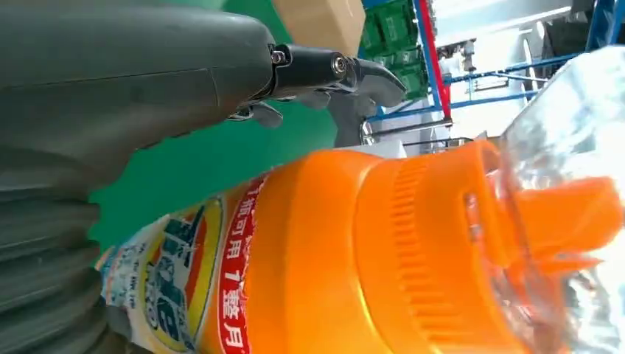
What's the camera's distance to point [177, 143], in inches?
15 in.

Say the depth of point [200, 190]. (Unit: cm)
41 cm.

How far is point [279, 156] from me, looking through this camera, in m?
0.58 m.

